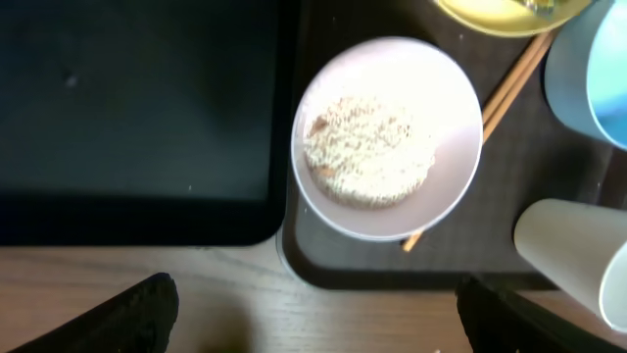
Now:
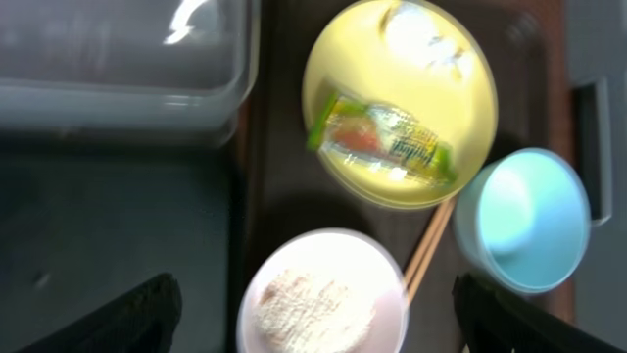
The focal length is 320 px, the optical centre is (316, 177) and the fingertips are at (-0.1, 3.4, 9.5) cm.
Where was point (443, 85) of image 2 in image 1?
out of view
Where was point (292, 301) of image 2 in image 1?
[346, 133]
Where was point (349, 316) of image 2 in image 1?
[407, 157]
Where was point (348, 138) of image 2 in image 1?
out of view
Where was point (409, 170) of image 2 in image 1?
out of view
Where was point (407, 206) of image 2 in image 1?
[495, 34]
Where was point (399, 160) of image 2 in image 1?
out of view
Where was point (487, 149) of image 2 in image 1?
out of view
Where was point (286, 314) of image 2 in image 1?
[339, 146]
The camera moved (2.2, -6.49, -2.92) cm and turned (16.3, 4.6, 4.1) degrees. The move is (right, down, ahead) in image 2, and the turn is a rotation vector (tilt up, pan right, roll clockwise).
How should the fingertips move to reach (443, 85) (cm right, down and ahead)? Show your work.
In image 1: out of view, so can't triangulate
Depth ≈ 30.1 cm
Right of the camera ≈ 12.1 cm
Down from the camera ≈ -8.7 cm
From the fingertips = (right, down, depth) − fingertips = (12.1, -8.7, 30.1) − (-0.1, 3.4, 9.5) = (12.2, -12.1, 20.6) cm
Would the fingertips close on that exact spot? no
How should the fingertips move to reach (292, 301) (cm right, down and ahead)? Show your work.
In image 1: (346, 133)
Lens distortion: small
With the camera's turn undone = (346, 133) rotated by (-16.3, -4.6, -4.1) degrees = (320, 224)
Shift in y = 224 − 301 = -77 px
Pixels from centre = 224 − 177 = 47 px
Depth = (focal length × move down − pixels from centre × move ahead) / shift = (320 × (-6.49) − 47 × (-2.92)) / (-77) = (-2076.8 − (-137.24)) / (-77) = -1939.56 / (-77) = 25.2 cm
Right of the camera = (x − centre x) × depth / focal length = (292 − 316) × 25.2 / 320 = -1.9 cm
Down from the camera = (y − centre y) × depth / focal length = (301 − 177) × 25.2 / 320 = 9.8 cm
From the fingertips = (right, down, depth) − fingertips = (-1.9, 9.8, 25.2) − (-0.1, 3.4, 9.5) = (-1.8, 6.4, 15.7) cm
Would the fingertips close on that exact spot? no
